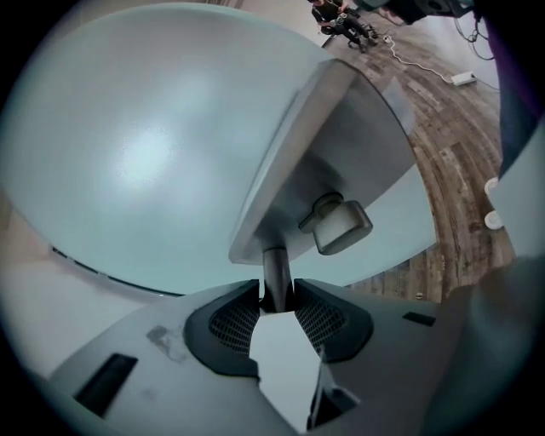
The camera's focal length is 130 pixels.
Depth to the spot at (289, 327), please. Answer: 19 inches
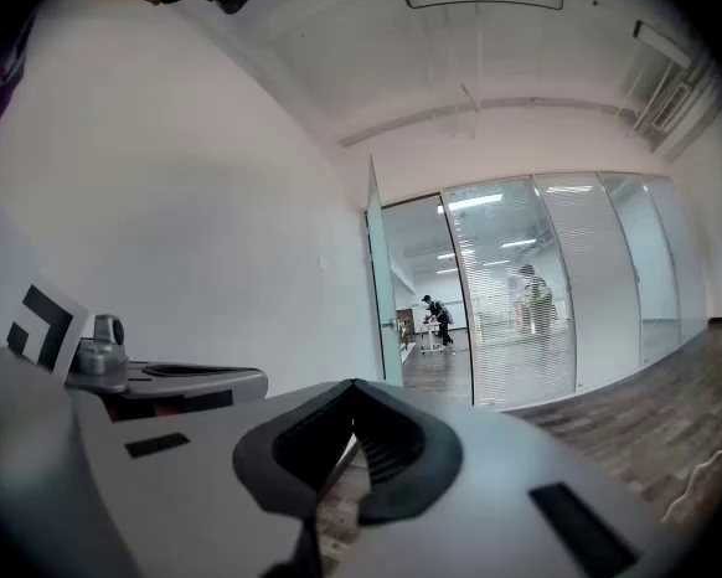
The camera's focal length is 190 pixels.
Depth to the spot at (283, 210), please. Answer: 35 inches
